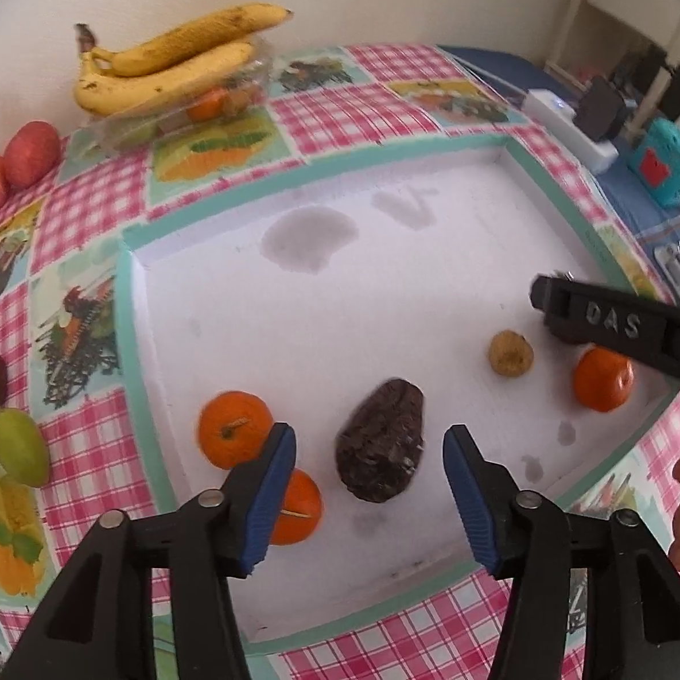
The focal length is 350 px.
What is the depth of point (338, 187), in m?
0.222
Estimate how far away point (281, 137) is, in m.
0.250
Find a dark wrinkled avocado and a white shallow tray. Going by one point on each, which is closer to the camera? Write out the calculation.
Dark wrinkled avocado: at (381, 449), depth ~ 13.6 cm
White shallow tray: at (360, 290), depth ~ 20.0 cm
Compare the depths: 13.6 < 20.0
Closer: dark wrinkled avocado
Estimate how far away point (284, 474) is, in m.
0.102
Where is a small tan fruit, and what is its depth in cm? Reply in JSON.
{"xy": [511, 354], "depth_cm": 17.1}
